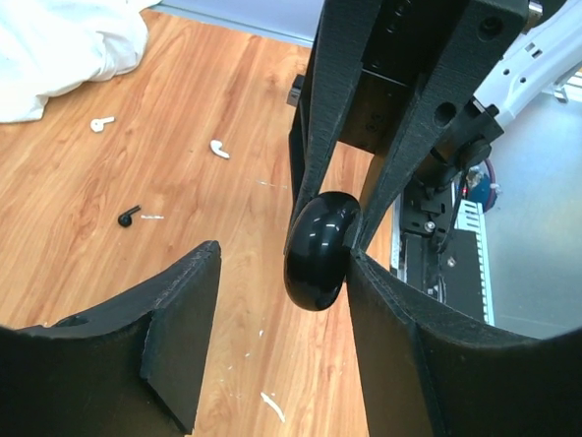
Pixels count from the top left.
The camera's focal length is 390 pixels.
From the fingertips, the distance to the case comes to 1.9 centimetres.
